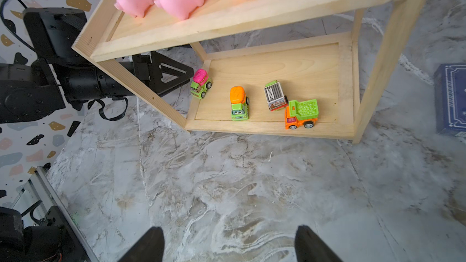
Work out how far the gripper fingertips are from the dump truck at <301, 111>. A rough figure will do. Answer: 21 centimetres
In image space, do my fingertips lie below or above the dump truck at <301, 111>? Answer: below
